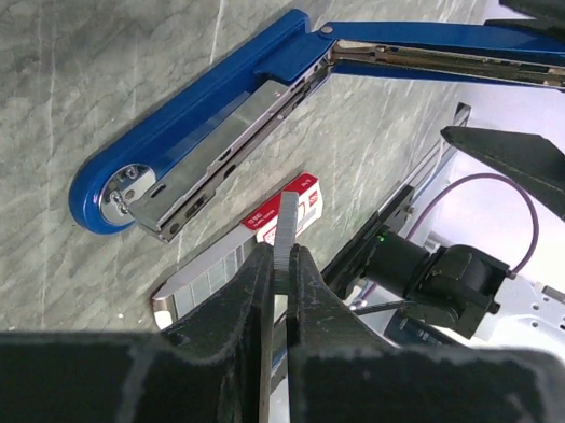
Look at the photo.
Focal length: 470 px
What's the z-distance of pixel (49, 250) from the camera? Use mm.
190 millimetres, roughly.
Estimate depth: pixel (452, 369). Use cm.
3.3 centimetres, roughly.
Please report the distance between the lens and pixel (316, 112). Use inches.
Pixel (316, 112) sits about 12.3 inches away.
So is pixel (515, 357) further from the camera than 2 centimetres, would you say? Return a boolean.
true
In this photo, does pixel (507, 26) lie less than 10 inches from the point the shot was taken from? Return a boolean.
true
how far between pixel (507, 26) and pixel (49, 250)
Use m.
The distance is about 0.223 metres.
